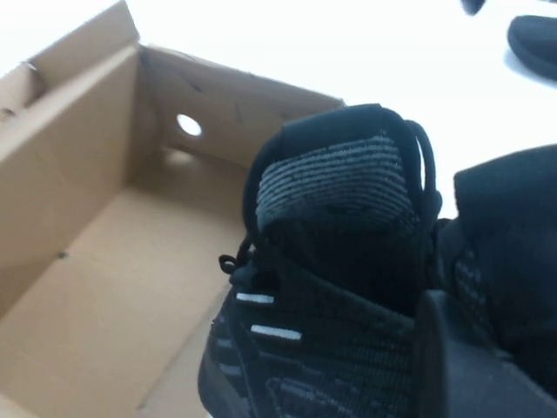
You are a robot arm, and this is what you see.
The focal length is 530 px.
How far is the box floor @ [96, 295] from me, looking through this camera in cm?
46.6 centimeters
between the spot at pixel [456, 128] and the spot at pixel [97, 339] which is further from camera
The spot at pixel [456, 128]
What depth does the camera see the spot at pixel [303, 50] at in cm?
69.3 centimeters
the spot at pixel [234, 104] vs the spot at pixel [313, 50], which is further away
The spot at pixel [313, 50]
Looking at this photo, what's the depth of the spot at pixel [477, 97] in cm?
61.7 centimeters
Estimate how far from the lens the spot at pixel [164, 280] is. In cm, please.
47.1 centimeters
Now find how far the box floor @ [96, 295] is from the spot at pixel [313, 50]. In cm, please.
41.9 centimeters
